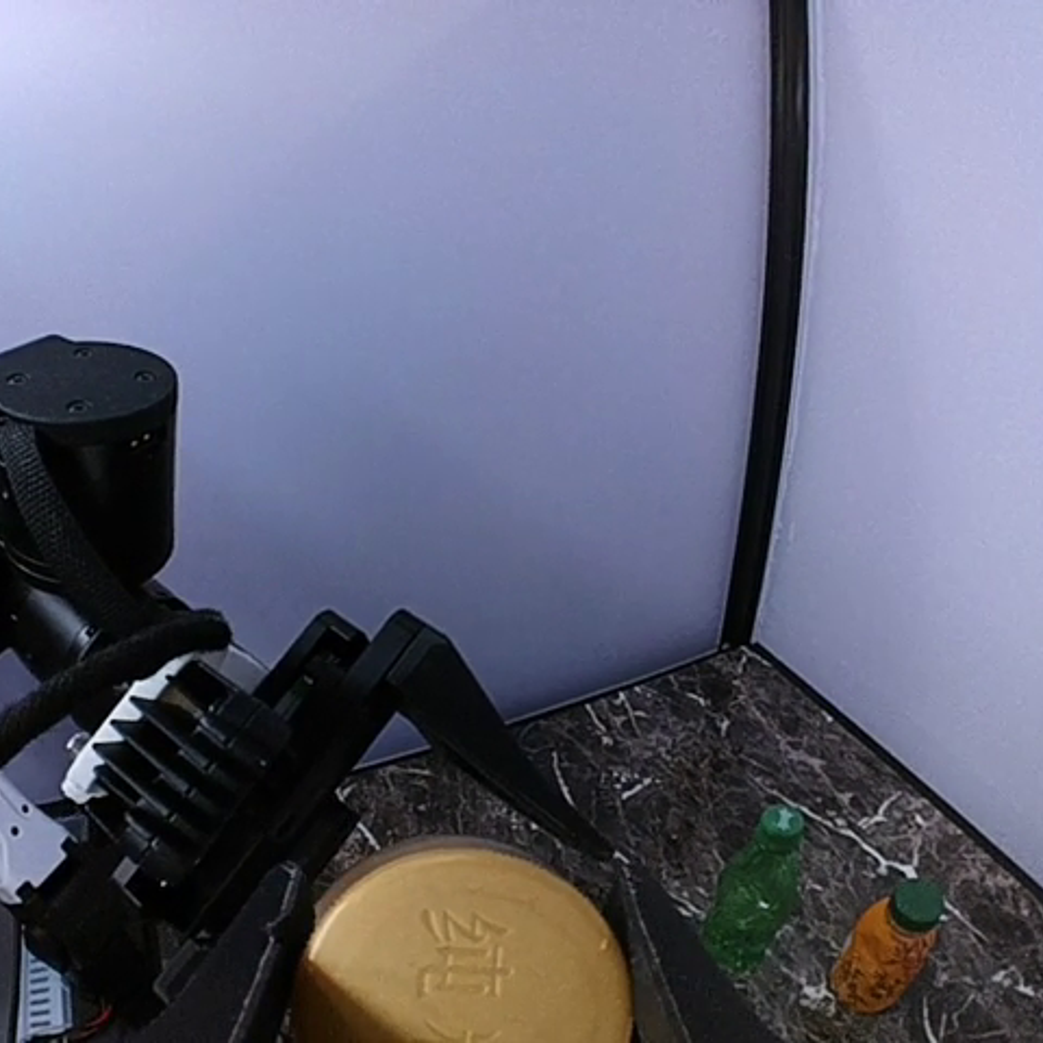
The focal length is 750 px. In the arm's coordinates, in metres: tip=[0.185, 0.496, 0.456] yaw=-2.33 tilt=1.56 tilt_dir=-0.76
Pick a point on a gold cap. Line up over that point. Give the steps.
Gold cap: pixel (446, 939)
Spot straight below the gripper: (460, 901)
Gap right in the image ≈ 0.000 m
Gap up in the image ≈ -0.014 m
Image right, in the arm's axes = (cos(yaw), sin(yaw)) = (cos(-2.33), sin(-2.33)) = (-0.688, -0.725)
Image up, in the arm's axes = (-sin(yaw), cos(yaw)) = (0.725, -0.688)
Move = gap right × image right + gap up × image up = 0.000 × (-0.688, -0.725) + (-0.014) × (0.725, -0.688) = (-0.010, 0.010) m
Target = tip + move = (0.185, 0.496) + (-0.010, 0.010) = (0.175, 0.506) m
Length of the move = √((-0.010)² + 0.010²) = 0.014 m
Already lined up (within 0.02 m)? 0.014 < 0.02, so yes
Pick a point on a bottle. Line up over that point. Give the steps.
Bottle: pixel (761, 881)
Spot straight below the gripper: (460, 901)
Gap right in the image ≈ 0.197 m
Gap up in the image ≈ 0.224 m
Image right, in the arm's axes = (cos(yaw), sin(yaw)) = (cos(-2.33), sin(-2.33)) = (-0.688, -0.725)
Image up, in the arm's axes = (-sin(yaw), cos(yaw)) = (0.725, -0.688)
Move = gap right × image right + gap up × image up = 0.197 × (-0.688, -0.725) + 0.224 × (0.725, -0.688) = (0.027, -0.297) m
Target = tip + move = (0.185, 0.496) + (0.027, -0.297) = (0.212, 0.199) m
Length of the move = √(0.027² + (-0.297)²) = 0.298 m
Already lined up (within 0.02 m)? 0.298 ≥ 0.02, so no
